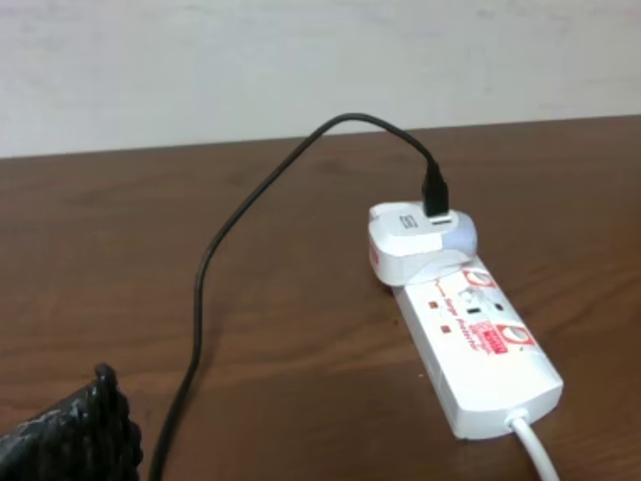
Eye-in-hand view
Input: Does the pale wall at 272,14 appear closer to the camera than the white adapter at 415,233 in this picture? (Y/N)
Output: N
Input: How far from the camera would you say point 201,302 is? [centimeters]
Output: Roughly 38.4 cm from the viewpoint.
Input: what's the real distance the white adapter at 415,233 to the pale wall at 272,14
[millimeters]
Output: They're about 323 mm apart.
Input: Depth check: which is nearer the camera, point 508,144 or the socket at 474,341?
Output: The socket at 474,341 is nearer.
